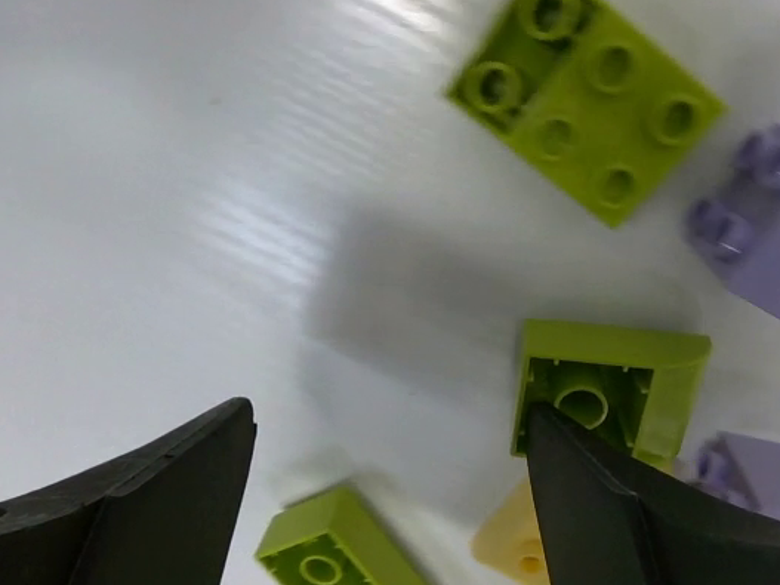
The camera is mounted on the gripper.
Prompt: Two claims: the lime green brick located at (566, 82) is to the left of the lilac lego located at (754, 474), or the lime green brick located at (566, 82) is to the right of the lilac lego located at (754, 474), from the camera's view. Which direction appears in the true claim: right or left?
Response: left

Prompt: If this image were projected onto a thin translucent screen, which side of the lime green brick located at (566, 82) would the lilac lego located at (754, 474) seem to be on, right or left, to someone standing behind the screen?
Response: left

